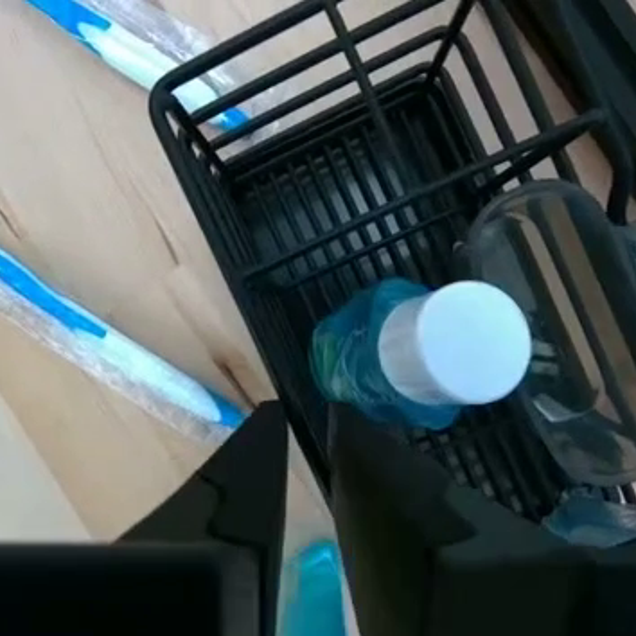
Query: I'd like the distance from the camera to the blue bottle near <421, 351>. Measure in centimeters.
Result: 10.5
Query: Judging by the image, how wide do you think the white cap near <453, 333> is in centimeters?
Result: 2.8
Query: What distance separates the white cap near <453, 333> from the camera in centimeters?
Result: 10.4
